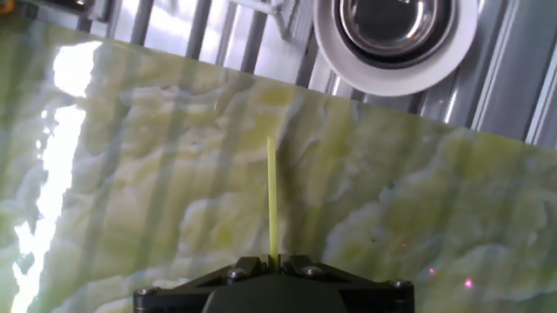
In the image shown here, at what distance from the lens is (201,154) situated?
0.909 feet

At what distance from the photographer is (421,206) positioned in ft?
0.894

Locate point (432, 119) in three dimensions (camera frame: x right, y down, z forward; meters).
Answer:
(0.103, -0.023, 0.268)

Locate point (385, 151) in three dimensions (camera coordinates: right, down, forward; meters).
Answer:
(0.072, -0.001, 0.270)

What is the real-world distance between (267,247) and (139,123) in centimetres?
12.6

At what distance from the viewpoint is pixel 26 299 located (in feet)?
0.969

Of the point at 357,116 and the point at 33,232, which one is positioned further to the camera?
the point at 33,232

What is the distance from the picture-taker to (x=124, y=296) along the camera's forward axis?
291mm

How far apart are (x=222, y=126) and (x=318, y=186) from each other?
7.9 cm

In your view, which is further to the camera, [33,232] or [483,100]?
[33,232]

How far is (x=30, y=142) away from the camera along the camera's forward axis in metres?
0.283

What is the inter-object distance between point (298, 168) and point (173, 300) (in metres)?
0.169

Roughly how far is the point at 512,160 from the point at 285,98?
0.159 meters

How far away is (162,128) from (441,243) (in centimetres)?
21.1

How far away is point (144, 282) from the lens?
28.9 cm

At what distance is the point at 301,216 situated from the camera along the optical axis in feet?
0.911

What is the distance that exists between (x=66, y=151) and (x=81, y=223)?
0.173 ft

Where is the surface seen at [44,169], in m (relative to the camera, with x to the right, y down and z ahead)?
(-0.170, 0.012, 0.285)

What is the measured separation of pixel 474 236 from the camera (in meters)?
0.273

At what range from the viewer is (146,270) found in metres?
0.288
